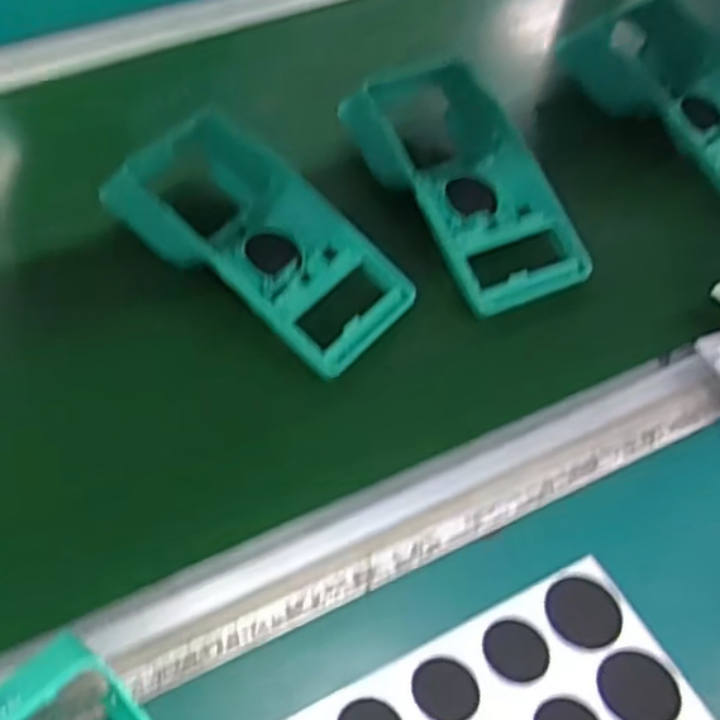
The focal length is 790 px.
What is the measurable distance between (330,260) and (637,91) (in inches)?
10.83

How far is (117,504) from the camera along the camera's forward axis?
0.471 metres

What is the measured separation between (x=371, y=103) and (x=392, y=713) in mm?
356

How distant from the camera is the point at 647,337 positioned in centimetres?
47.8

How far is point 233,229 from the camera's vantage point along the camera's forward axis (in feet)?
1.607

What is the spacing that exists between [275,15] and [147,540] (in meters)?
0.428

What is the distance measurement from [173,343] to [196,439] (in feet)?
0.197

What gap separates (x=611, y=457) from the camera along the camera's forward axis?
423 millimetres

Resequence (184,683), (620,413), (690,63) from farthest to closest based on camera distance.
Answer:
(690,63) > (620,413) > (184,683)

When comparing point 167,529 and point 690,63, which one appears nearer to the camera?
point 167,529

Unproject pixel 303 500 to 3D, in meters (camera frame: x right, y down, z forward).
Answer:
(-0.035, 0.084, 0.468)

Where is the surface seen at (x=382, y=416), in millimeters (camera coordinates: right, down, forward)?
(12, 35, 472)

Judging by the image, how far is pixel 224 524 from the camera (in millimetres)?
467

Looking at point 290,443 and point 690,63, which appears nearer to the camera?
point 290,443

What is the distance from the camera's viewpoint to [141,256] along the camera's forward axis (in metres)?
0.477

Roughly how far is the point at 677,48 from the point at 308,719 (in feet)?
1.806

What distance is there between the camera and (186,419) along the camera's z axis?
0.473 metres

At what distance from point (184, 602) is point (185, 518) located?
119mm

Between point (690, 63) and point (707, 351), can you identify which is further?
point (690, 63)

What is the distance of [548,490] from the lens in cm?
40.7

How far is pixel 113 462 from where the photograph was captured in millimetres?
474

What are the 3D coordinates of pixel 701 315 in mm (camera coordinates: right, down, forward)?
(196, -24, 488)

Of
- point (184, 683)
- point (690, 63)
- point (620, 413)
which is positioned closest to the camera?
point (184, 683)
